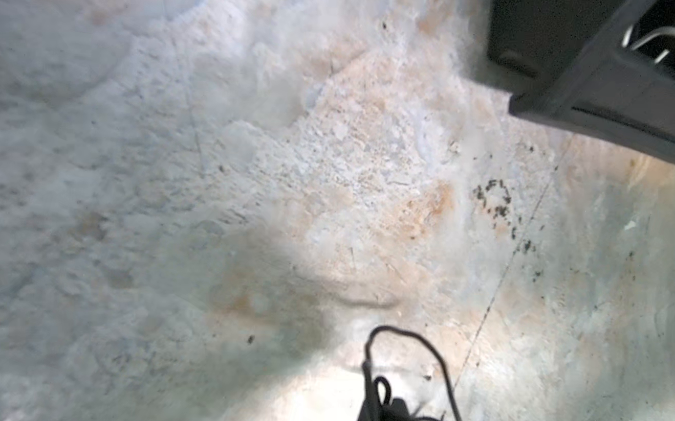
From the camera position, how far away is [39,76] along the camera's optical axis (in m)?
0.085

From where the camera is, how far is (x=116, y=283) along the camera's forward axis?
92 mm

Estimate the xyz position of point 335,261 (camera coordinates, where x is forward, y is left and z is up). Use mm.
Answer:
(113, 0, -16)

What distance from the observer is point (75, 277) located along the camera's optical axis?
8.9cm

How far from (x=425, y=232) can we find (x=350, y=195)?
3.3 centimetres

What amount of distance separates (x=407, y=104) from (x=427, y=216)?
38 mm

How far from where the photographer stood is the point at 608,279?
172 mm

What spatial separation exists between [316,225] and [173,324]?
45 mm

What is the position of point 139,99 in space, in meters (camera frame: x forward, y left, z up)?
(0.091, 0.047, 0.025)

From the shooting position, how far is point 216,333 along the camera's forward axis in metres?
0.101

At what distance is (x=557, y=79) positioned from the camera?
90 millimetres

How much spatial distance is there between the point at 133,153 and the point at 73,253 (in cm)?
2.5

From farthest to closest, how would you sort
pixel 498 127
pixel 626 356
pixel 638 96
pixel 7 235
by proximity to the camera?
pixel 626 356 → pixel 498 127 → pixel 638 96 → pixel 7 235

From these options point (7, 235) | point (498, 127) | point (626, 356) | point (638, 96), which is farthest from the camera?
point (626, 356)

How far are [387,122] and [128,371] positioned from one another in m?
0.098

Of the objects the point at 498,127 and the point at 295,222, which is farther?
the point at 498,127

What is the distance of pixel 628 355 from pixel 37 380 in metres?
0.266

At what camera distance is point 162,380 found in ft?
0.319

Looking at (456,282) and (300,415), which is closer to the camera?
(300,415)

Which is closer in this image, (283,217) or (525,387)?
(283,217)

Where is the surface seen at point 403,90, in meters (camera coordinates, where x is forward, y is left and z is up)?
(0.117, -0.023, 0.038)

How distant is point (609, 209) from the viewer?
16.7 cm

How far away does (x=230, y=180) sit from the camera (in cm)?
10.0
